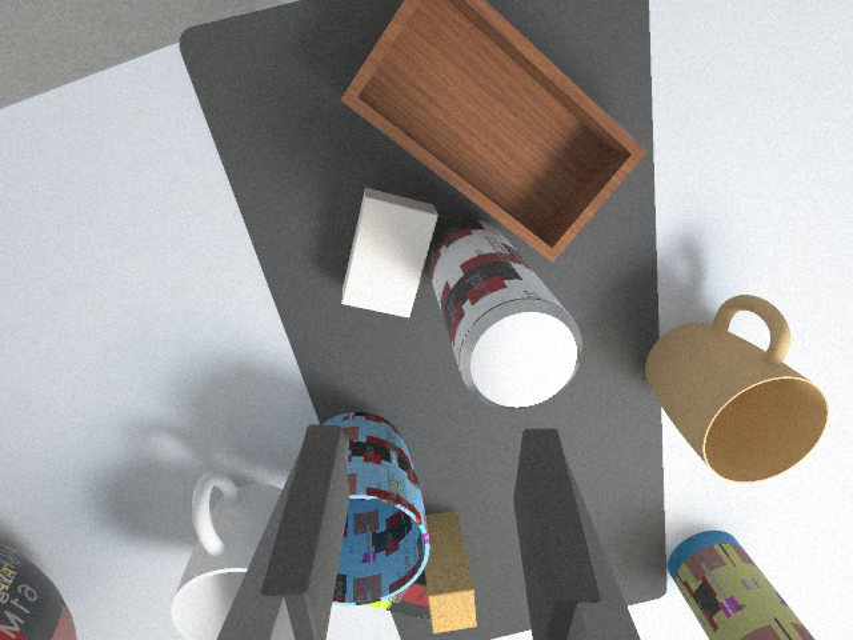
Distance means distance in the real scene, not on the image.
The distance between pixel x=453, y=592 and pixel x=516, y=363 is 22 centimetres.
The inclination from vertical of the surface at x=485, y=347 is 90 deg.
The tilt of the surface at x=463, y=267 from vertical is 0 deg.
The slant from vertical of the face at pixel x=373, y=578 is 1 deg.
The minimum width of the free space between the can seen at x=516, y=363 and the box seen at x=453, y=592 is 18 centimetres.
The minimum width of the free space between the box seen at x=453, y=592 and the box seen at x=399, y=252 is 19 centimetres.
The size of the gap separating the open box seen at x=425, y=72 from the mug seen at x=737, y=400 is 12 centimetres.
